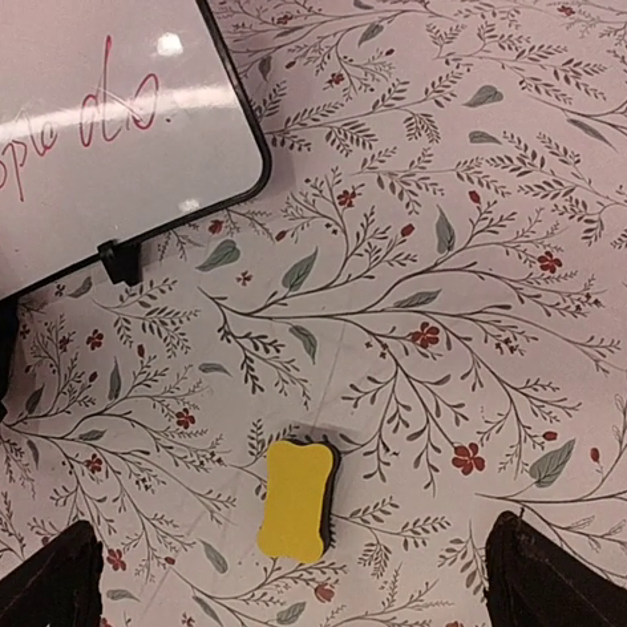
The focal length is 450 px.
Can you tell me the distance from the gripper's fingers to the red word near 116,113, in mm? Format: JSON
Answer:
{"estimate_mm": 271}
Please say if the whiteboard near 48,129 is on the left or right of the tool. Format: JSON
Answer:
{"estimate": "left"}
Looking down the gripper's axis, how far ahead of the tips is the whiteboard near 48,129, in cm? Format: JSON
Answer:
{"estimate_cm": 23.7}
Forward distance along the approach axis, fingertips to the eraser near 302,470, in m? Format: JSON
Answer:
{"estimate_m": 0.119}
